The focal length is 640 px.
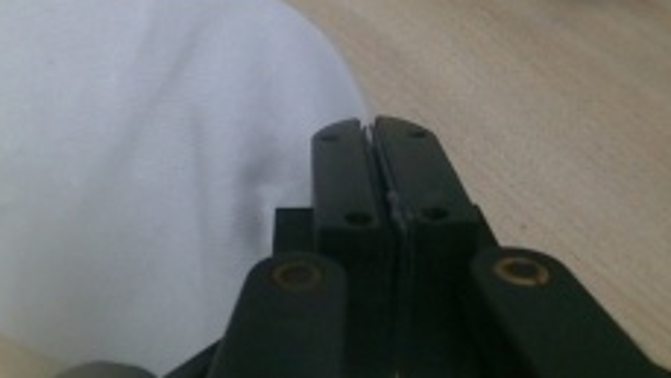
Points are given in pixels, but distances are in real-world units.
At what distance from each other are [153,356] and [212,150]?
4.0 cm

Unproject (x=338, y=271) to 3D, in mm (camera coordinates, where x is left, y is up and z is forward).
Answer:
(0, -9, 72)

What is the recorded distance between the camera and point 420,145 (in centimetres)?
9.6

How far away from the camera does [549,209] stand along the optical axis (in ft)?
0.454

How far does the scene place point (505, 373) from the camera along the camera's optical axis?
0.064 metres

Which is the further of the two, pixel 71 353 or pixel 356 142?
pixel 71 353

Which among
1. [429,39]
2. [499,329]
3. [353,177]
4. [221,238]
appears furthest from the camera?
[429,39]

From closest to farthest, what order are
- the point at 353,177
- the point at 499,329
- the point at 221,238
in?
the point at 499,329 → the point at 353,177 → the point at 221,238

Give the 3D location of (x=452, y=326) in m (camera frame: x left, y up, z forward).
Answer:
(-0.014, -0.017, 0.080)

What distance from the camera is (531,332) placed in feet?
0.205

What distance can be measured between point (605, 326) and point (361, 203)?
3.1 centimetres

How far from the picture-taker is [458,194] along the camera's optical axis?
8.3 centimetres

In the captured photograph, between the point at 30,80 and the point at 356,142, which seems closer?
the point at 356,142

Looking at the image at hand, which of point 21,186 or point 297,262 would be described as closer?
point 297,262

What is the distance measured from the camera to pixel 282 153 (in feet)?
0.406

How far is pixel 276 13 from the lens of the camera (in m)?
0.135

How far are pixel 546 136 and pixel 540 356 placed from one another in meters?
0.089

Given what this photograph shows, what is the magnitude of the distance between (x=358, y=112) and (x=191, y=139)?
0.111 feet

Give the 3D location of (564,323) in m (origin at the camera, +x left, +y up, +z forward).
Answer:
(-0.022, -0.013, 0.064)

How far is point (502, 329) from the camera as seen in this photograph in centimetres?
6.4

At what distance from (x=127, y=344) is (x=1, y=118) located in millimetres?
59

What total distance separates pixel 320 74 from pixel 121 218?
49 millimetres

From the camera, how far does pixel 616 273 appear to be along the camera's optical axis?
137mm
